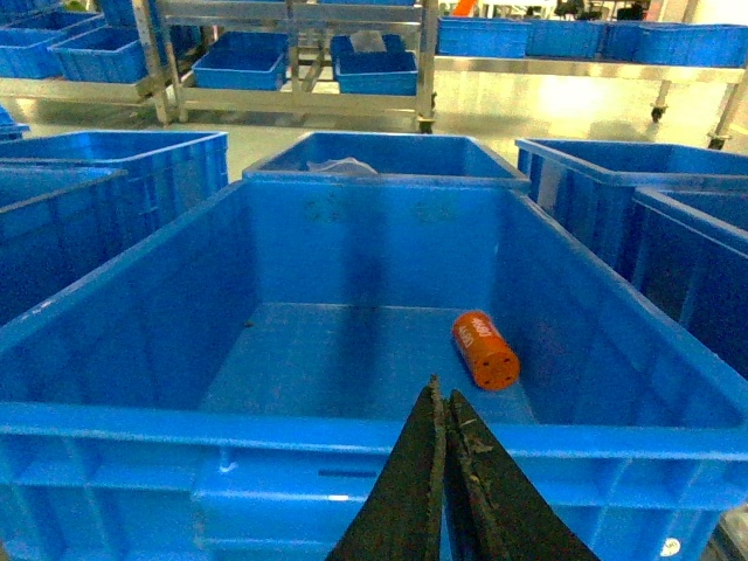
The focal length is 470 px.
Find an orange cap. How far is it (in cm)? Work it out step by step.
Location: (484, 350)
Edge pixels: (467, 312), (505, 388)
Size in pixels = sqrt((505 - 467)^2 + (388 - 312)^2) = 85 px
True size: about 8.4 cm
Depth = focal length * true size / size in pixels = 470 * 8.4 / 85 = 46.4 cm
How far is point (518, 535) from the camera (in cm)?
6.3
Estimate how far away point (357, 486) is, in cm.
16.0
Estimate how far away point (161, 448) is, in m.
0.16
